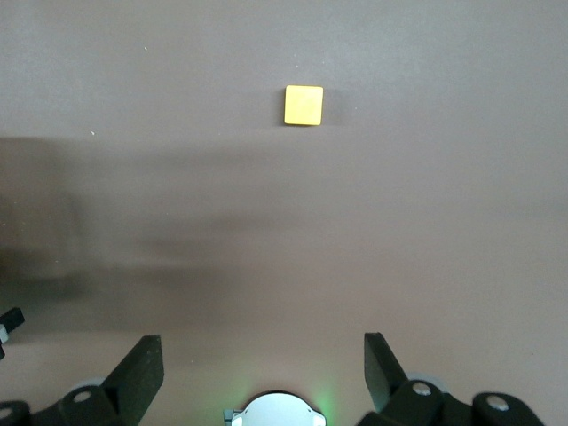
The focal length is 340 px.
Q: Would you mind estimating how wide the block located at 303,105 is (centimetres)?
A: roughly 5.1 centimetres
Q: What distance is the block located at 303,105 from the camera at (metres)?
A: It's about 0.458 metres away.
